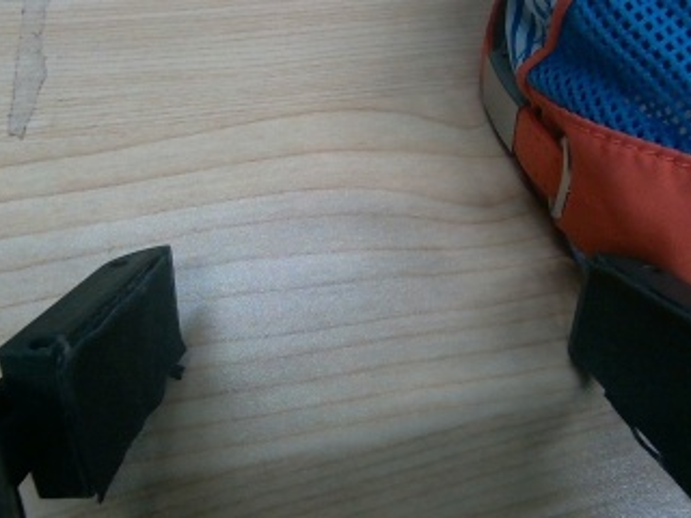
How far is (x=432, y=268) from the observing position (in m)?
0.117

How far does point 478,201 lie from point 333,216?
0.126 feet

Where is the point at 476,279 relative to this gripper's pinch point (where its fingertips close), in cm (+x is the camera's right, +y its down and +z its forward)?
(2.6, -0.2, 0.3)

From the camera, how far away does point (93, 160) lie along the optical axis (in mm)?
126

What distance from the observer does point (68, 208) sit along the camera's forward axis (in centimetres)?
11.9

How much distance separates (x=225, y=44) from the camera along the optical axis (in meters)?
0.146

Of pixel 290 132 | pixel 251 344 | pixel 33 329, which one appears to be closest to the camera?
pixel 33 329

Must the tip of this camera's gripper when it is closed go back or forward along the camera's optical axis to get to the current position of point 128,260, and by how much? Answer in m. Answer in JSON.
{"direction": "back", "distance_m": 0.031}

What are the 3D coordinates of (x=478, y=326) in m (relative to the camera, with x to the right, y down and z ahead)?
(0.031, 0.016, 0.112)

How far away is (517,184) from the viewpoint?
0.421 feet

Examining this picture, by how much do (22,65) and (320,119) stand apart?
0.093 metres

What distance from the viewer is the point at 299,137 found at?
13.2cm

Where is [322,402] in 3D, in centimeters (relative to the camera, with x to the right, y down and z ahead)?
(-0.5, 3.2, 10.3)

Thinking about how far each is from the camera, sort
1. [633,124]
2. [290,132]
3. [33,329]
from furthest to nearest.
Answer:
[290,132]
[633,124]
[33,329]

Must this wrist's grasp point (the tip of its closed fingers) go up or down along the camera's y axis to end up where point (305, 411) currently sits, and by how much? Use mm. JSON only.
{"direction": "down", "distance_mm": 26}

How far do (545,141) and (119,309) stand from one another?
0.087 m

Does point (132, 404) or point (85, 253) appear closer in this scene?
point (132, 404)

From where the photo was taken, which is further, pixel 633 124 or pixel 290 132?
pixel 290 132

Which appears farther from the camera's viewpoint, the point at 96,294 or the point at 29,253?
the point at 29,253

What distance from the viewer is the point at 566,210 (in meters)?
0.100

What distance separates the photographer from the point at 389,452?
100 mm

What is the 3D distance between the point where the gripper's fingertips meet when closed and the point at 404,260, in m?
0.012

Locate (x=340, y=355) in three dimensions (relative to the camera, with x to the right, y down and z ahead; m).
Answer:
(-0.001, 0.022, 0.107)

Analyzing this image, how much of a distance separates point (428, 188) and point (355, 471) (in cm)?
7.2

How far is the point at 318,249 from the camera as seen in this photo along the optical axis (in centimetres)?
11.8

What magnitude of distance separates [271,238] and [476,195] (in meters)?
0.055

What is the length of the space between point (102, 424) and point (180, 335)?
0.039m
